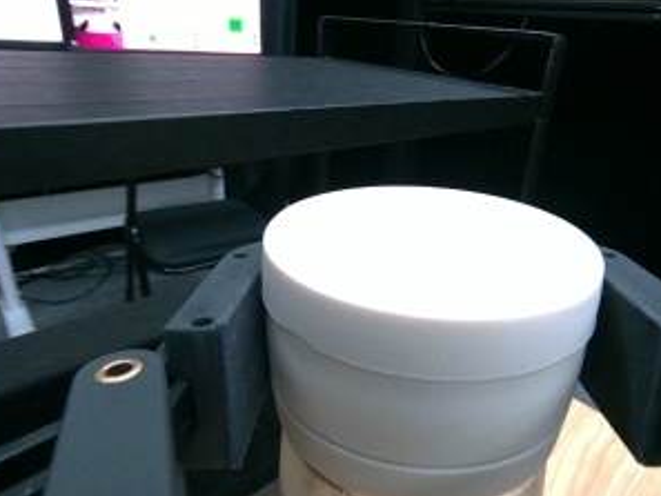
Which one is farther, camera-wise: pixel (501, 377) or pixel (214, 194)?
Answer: Of pixel (501, 377) and pixel (214, 194), the more remote from the camera is pixel (214, 194).
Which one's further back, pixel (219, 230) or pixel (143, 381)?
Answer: Of pixel (219, 230) and pixel (143, 381), the one with the larger depth is pixel (219, 230).
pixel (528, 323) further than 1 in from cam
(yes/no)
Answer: yes
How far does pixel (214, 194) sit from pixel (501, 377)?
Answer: The vector from pixel (501, 377) to pixel (214, 194) has a length of 75.6 in.
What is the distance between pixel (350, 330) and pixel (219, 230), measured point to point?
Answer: Measured point to point, pixel (350, 330) and pixel (219, 230) are 51.8 in apart.
